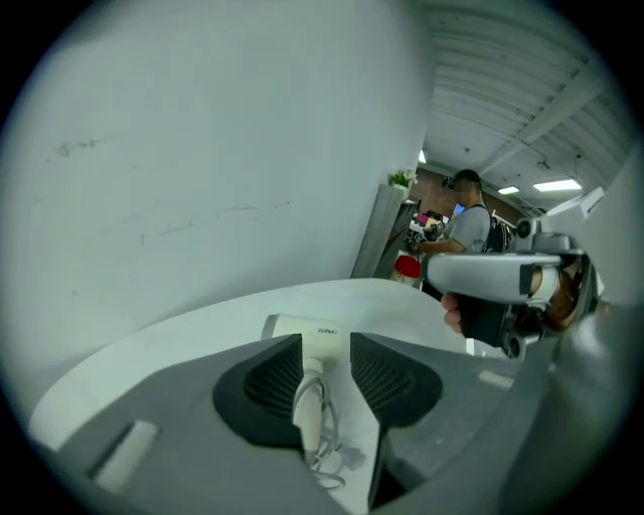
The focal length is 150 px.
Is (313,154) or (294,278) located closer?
(313,154)

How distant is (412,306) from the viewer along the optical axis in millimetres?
378

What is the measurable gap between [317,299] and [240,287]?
183 millimetres

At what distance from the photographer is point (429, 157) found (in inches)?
126.11

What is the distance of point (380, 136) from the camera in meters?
0.503

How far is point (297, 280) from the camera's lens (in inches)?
19.71

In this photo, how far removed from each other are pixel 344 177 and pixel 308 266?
31.8 centimetres

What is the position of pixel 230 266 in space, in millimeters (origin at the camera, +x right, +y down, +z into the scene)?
(-191, 17, 286)

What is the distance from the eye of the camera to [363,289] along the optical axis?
40.8 cm

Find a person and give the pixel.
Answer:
[472,223]

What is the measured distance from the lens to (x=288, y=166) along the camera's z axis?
28.9cm

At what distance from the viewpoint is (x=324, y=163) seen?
14.32 inches

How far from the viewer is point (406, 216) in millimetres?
947

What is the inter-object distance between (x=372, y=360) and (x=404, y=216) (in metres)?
1.021

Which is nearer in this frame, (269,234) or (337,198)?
(269,234)

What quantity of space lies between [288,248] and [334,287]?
0.161 meters

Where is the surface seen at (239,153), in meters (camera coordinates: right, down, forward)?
(-0.137, -0.173, 0.204)

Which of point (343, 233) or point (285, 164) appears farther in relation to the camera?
point (343, 233)
